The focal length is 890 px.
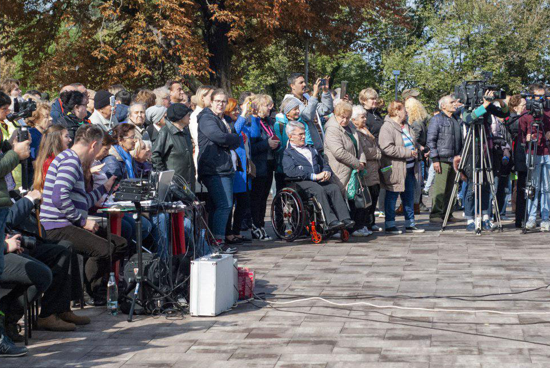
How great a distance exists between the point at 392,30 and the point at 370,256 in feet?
138

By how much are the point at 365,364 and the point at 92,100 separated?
6.79 meters

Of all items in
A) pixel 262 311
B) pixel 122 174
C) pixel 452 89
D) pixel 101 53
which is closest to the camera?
pixel 262 311

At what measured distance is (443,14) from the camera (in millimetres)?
48676

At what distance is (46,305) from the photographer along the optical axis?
22.8 ft

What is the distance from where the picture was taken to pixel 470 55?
48.0m

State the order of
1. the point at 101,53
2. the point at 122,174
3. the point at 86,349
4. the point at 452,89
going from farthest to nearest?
the point at 452,89, the point at 101,53, the point at 122,174, the point at 86,349

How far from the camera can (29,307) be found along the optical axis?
6796mm

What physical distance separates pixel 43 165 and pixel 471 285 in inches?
163

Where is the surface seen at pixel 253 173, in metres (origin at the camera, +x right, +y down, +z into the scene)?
(-0.29, -0.15, 12.23)

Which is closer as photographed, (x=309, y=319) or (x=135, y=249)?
(x=309, y=319)

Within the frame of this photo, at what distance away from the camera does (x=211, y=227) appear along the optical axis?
11.1 meters

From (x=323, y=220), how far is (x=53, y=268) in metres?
5.40

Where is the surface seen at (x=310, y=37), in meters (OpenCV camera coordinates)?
(1.11, -4.57, 27.76)

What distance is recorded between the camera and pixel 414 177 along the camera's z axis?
1365 cm

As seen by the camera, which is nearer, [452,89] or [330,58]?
[330,58]

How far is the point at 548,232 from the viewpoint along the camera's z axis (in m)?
12.8

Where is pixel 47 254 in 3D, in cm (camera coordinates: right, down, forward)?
(-173, 54, 688)

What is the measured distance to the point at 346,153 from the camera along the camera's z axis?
12.1m

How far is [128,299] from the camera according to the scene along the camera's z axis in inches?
297

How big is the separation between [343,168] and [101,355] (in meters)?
6.52

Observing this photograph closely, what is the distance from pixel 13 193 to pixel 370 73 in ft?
153
